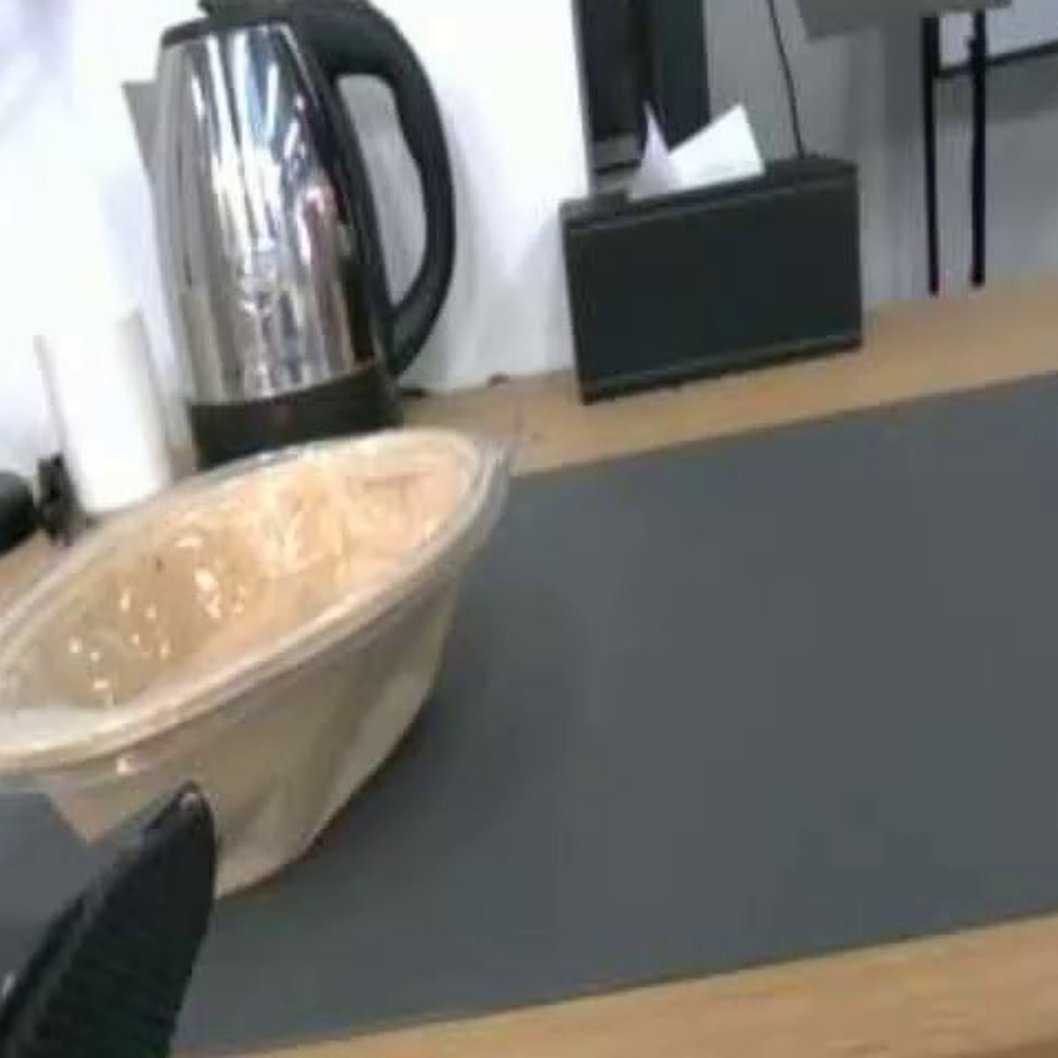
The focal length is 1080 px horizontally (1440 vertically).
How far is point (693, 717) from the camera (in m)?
0.357
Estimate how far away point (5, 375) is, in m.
0.868
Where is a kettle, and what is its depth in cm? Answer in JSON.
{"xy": [294, 342], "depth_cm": 71.2}
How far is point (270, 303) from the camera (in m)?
0.700
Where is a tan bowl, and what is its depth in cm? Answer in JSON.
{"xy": [265, 600], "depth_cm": 40.7}
